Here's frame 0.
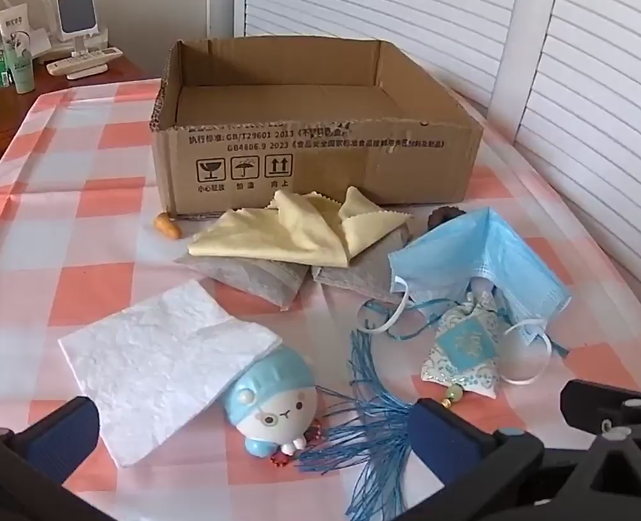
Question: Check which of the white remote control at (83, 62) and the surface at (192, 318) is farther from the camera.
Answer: white remote control at (83, 62)

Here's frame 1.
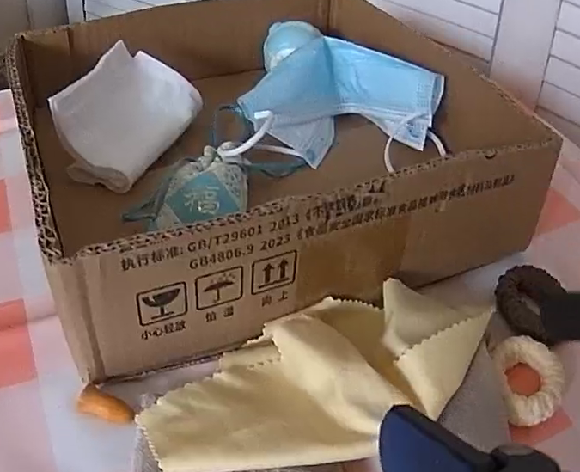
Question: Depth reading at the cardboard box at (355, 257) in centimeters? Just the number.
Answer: 28.5

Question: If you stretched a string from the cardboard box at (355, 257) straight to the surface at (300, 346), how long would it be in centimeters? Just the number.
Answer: 4.9

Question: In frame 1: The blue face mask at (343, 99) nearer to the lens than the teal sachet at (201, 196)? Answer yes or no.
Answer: no

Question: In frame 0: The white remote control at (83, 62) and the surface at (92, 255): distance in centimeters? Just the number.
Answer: 56.4

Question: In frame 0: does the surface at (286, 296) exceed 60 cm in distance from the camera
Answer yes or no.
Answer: no

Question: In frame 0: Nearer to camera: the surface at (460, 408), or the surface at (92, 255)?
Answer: surface at (460, 408)

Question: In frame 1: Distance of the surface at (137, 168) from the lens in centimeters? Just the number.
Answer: 34.6

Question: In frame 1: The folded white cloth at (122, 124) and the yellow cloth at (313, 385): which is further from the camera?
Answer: folded white cloth

